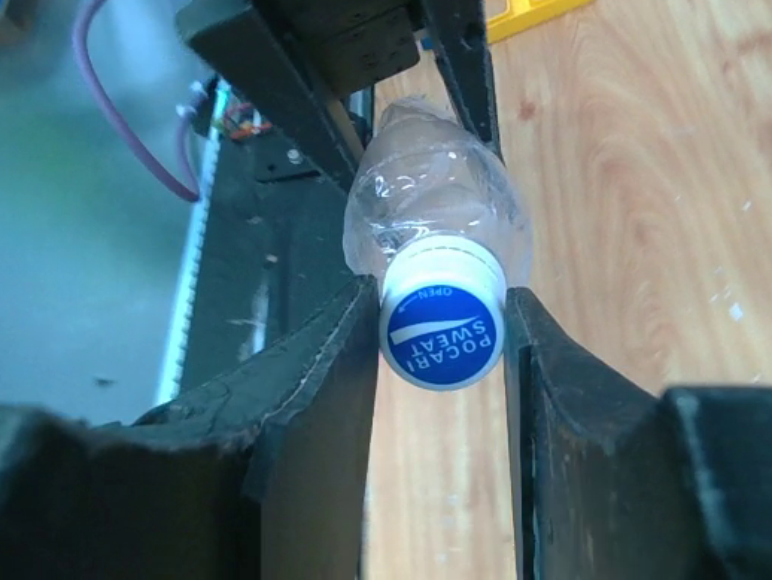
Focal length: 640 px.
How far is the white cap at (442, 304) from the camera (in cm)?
14.5
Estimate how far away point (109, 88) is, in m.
0.571
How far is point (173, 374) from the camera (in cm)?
40.0
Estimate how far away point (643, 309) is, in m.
0.362
